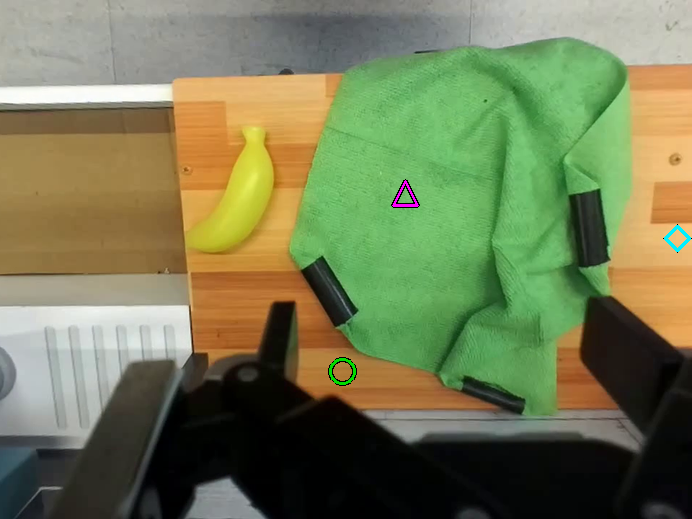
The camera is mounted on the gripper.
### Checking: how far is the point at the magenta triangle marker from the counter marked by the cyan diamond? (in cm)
18.8 cm

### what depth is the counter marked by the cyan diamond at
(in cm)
35.7 cm

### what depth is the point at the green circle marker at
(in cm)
39.9 cm

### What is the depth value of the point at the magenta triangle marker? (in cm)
35.8 cm

